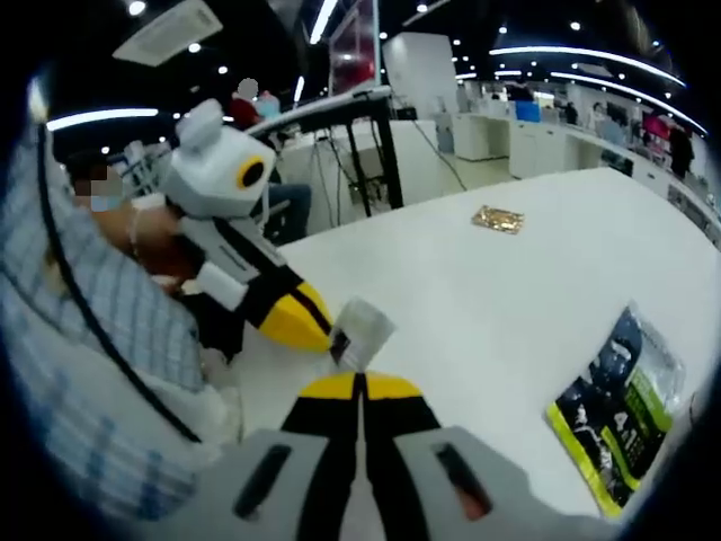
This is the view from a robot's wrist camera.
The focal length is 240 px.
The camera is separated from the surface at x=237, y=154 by 12.2 centimetres.
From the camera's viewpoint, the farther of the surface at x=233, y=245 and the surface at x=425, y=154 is the surface at x=425, y=154.
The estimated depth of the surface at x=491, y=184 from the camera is 220.2 centimetres.
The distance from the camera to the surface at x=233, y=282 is 12.3 centimetres.
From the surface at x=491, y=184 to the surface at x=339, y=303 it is 264.5 centimetres.
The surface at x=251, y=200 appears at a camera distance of 15.5 centimetres.
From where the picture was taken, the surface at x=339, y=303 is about 20.5 centimetres away.
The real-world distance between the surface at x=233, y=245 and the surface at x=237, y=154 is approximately 6.4 centimetres.
